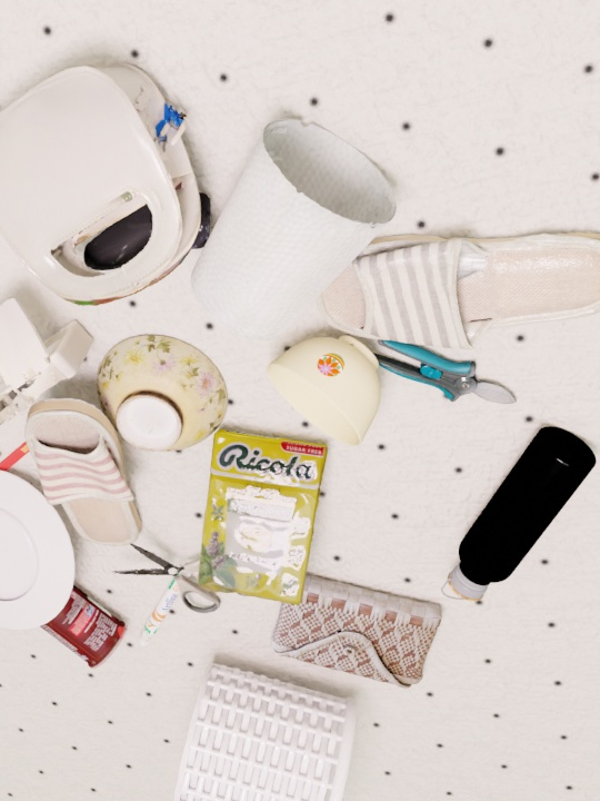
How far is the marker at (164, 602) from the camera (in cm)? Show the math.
Edge pixels: (184, 572), (142, 644)
Real size across the line of sight ≈ 10.4 cm
Apparent size = √((184 - 142)² + (644 - 572)²) = 83 px
Focal length ≈ 1020 px
Distance = focal length × real size / apparent size = 1020 × 10.4 / 83 = 127.8 cm
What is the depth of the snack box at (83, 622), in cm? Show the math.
Edge pixels: (62, 608), (113, 649)
Real size across the line of sight ≈ 8.3 cm
Apparent size = √((113 - 62)² + (649 - 608)²) = 65 px
Distance = focal length × real size / apparent size = 1020 × 8.3 / 65 = 130.2 cm
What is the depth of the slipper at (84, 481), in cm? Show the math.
Edge pixels: (61, 398), (106, 545)
Real size across the line of sight ≈ 16.9 cm
Apparent size = √((106 - 61)² + (545 - 398)²) = 154 px
Distance = focal length × real size / apparent size = 1020 × 16.9 / 154 = 111.9 cm
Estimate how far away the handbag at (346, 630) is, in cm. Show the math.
Edge pixels: (279, 609), (431, 646)
Real size across the line of sight ≈ 18.4 cm
Apparent size = √((431 - 279)² + (646 - 609)²) = 156 px
Distance = focal length × real size / apparent size = 1020 × 18.4 / 156 = 120.3 cm
